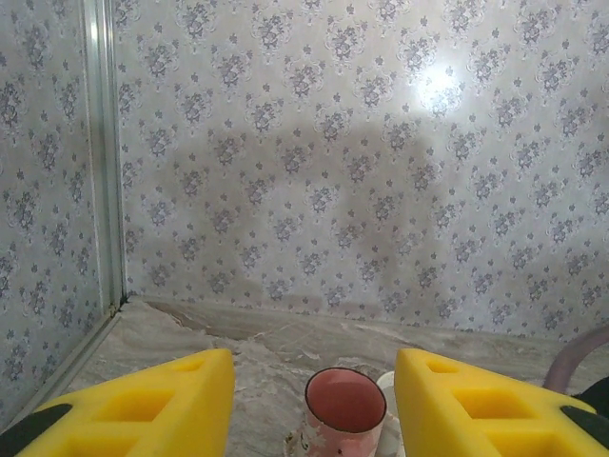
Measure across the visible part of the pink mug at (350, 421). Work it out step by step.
Physical size ≈ 7.6 cm
Opposite edges: (305, 408), (380, 430)
Size in the image = √((380 - 305)² + (430 - 408)²) = 78 px
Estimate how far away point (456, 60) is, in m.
0.59
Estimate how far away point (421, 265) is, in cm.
72.3
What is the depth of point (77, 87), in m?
0.55
